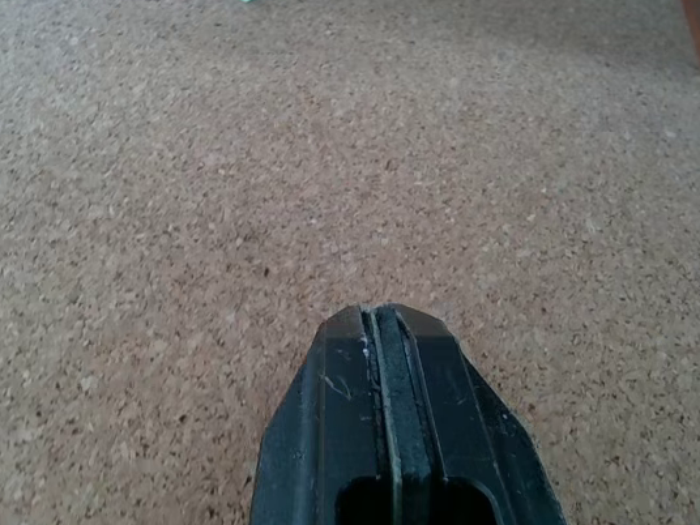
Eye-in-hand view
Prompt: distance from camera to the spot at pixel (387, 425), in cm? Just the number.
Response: 6.4

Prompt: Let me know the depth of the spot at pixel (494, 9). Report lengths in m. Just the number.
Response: 0.208

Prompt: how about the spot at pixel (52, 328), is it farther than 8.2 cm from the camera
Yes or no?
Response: yes

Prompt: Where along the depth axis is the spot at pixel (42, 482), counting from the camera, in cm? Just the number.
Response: 9.0

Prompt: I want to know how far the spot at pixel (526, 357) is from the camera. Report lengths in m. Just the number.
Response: 0.118

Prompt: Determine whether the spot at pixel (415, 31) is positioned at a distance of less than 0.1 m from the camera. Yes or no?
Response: no

